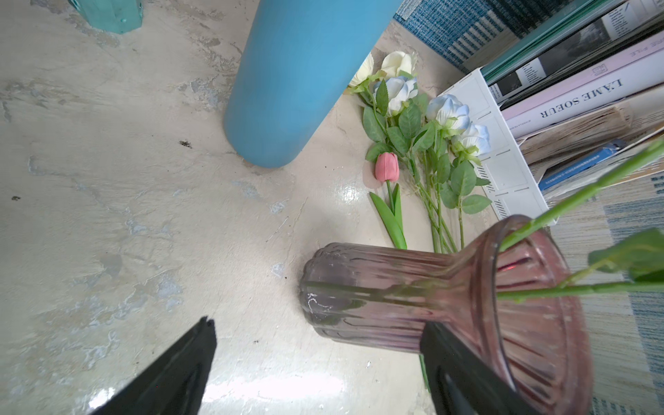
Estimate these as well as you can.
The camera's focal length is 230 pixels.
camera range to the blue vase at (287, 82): 16.8 cm
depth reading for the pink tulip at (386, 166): 35.2 cm
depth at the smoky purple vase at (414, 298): 15.4 cm
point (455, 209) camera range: 45.5 cm
